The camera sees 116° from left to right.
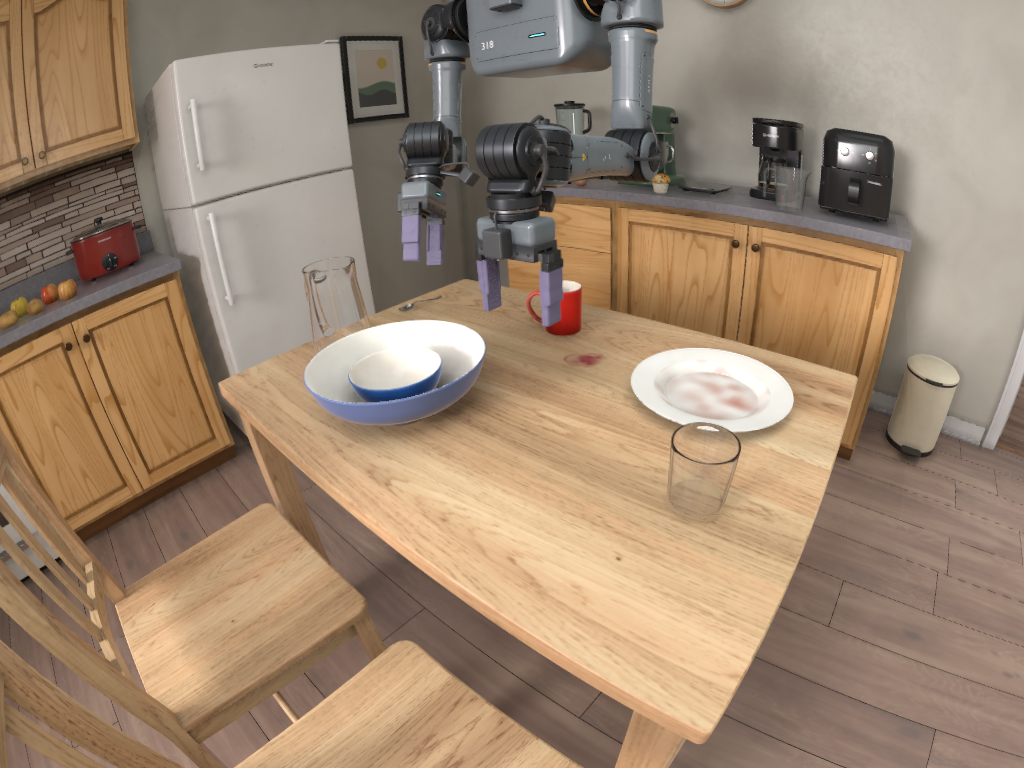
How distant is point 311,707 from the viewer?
39.93 inches

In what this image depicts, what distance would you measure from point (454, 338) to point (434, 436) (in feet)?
0.664

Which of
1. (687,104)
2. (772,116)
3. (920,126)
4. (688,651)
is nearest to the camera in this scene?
(688,651)

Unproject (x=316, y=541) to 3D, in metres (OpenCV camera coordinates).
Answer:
(-0.494, 0.398, 1.167)

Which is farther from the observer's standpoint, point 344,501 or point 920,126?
point 920,126

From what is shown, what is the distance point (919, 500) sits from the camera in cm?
142.0

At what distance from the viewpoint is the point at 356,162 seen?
256.1 cm

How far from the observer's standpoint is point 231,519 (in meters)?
1.638

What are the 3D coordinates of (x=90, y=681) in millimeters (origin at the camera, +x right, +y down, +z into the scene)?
(-571, 403, 427)

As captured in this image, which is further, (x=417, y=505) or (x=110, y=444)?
(x=110, y=444)

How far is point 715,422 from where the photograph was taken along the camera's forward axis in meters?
0.677

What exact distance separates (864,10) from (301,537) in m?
2.611

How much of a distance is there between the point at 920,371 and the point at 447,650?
76.95 inches

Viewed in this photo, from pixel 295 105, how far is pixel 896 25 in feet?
7.823

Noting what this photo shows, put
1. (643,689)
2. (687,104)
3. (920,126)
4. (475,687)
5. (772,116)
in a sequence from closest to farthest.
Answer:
1. (643,689)
2. (475,687)
3. (920,126)
4. (772,116)
5. (687,104)

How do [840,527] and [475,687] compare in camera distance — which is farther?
[840,527]

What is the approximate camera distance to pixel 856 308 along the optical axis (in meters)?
1.391

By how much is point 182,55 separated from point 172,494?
78.29 inches

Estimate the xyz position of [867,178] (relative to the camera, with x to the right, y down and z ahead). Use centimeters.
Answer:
(118.9, -68.7, 129.8)

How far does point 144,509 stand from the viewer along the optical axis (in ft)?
5.484

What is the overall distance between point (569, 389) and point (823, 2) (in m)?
2.041

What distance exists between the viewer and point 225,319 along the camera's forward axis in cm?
163.7

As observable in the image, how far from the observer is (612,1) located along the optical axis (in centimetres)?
70.2
